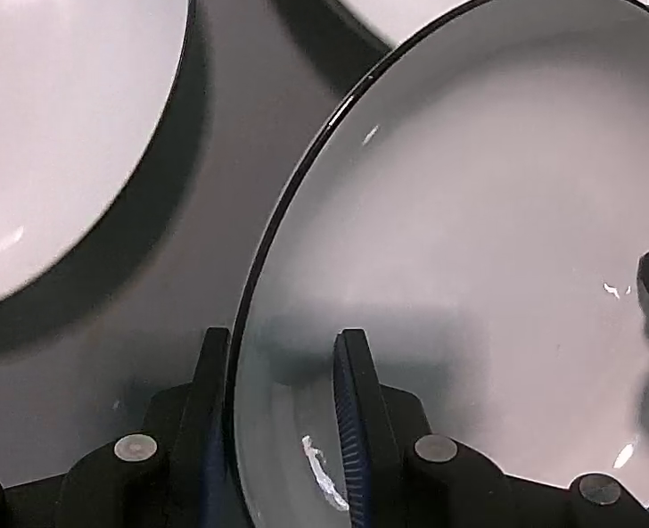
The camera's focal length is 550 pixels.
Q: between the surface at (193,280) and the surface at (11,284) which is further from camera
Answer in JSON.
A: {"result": "surface at (193,280)"}
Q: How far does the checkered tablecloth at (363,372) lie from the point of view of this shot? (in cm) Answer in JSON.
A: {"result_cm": null}
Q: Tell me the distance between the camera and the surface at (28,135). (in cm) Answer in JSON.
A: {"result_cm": 13.2}
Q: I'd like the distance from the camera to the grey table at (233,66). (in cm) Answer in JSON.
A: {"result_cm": 15.5}
